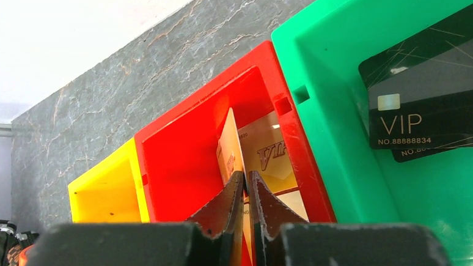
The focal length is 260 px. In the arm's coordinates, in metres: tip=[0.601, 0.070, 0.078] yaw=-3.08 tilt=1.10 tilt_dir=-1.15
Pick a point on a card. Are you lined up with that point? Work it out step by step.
Card: at (436, 79)
Where the gripper would land if it went straight down: (282, 175)
Gap right in the picture ≈ 0.091 m
Gap up in the picture ≈ 0.049 m
Picture right, in the arm's axes = (cos(yaw), sin(yaw)) = (cos(-3.08), sin(-3.08)) = (-0.998, -0.062)
Picture up, in the arm's axes = (-sin(yaw), cos(yaw)) = (0.062, -0.998)
Move = gap right × picture right + gap up × picture up = 0.091 × (-0.998, -0.062) + 0.049 × (0.062, -0.998) = (-0.088, -0.055) m
New position = tip + move = (0.601, 0.070) + (-0.088, -0.055) = (0.513, 0.015) m
Distance to move = √((-0.088)² + (-0.055)²) = 0.104 m
Lined up (within 0.02 m)? 0.104 ≥ 0.02, so no
